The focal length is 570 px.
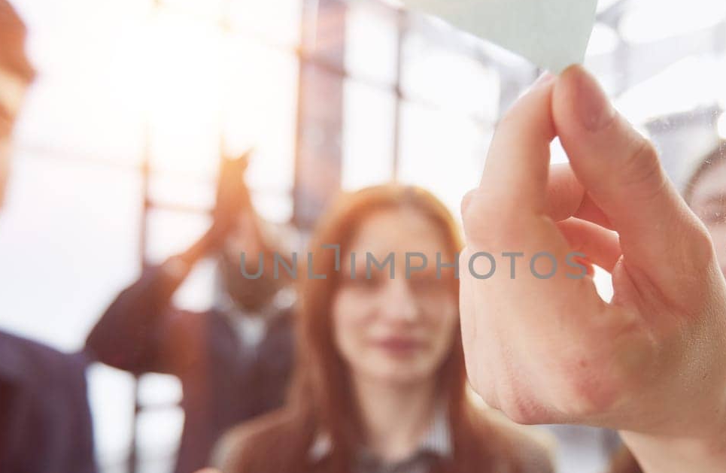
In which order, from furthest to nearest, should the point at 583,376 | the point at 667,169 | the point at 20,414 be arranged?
the point at 20,414
the point at 667,169
the point at 583,376

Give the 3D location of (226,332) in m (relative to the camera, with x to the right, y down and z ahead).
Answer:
(-0.15, 0.11, 0.64)

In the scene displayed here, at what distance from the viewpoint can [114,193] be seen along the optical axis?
0.59 meters

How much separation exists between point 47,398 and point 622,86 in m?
0.59

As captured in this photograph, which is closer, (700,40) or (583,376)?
(583,376)

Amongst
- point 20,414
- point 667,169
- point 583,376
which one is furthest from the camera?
point 20,414

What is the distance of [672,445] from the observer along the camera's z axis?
0.32 metres

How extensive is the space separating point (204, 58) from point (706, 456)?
1.78ft

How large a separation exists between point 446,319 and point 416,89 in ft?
0.80

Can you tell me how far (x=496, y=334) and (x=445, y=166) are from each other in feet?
1.06

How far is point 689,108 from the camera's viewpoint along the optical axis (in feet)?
1.23

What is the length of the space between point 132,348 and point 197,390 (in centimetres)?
8

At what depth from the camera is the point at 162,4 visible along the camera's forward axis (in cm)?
58

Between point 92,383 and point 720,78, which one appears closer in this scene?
point 720,78

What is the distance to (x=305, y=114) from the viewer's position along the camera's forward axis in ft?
2.04

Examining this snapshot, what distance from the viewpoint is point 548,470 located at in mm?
596

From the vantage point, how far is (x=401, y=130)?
0.60 m

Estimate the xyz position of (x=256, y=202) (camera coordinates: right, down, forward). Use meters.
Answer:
(-0.11, -0.04, 0.62)

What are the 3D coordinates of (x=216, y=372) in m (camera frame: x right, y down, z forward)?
(-0.16, 0.15, 0.63)

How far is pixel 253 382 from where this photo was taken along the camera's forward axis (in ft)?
2.15

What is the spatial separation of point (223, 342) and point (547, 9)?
1.67 ft

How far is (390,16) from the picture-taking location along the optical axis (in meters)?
0.58

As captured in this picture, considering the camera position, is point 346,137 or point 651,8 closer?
point 651,8
